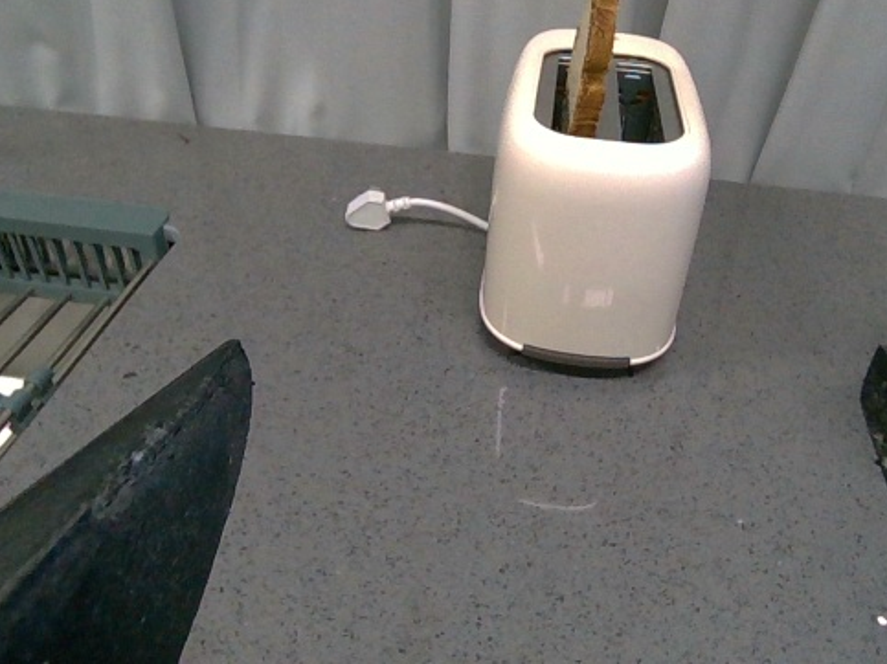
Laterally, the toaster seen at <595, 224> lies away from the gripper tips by 5.4 centimetres to the right.
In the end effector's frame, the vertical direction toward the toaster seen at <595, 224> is down.
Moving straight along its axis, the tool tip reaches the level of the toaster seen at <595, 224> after 28.8 centimetres.
